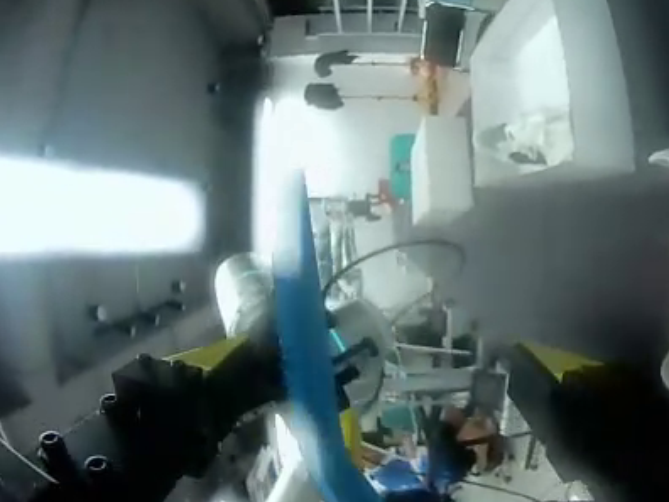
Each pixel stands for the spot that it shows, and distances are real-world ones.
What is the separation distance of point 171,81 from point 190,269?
88.77 inches

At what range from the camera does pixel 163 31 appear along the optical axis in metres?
2.881

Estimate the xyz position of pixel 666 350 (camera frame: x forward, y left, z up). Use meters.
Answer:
(0.251, -0.352, -0.124)

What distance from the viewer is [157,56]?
2.962m

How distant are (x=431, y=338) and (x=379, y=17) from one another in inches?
171.13

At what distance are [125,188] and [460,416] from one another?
334.9 cm

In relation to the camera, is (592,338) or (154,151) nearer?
(592,338)

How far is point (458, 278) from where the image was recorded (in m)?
1.219

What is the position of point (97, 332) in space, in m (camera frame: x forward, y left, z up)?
(2.522, 2.059, -0.733)

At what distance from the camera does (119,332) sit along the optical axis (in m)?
2.730

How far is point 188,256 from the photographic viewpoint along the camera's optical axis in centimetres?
423.8

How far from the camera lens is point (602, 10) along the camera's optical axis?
28.0 cm

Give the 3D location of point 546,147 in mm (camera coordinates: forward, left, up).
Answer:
(418, -292, 141)

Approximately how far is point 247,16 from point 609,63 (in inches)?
204.39

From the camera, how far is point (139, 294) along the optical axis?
322.8 cm

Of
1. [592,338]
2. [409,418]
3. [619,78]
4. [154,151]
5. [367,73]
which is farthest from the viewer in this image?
[367,73]

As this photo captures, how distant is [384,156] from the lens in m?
4.493

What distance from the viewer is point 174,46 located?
10.465ft

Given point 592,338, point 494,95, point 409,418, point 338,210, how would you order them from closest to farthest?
point 592,338, point 494,95, point 338,210, point 409,418

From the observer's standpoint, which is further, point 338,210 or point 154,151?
point 154,151

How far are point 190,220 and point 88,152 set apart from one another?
1.932 m

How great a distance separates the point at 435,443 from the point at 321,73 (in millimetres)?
4565

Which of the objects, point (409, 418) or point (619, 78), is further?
point (409, 418)
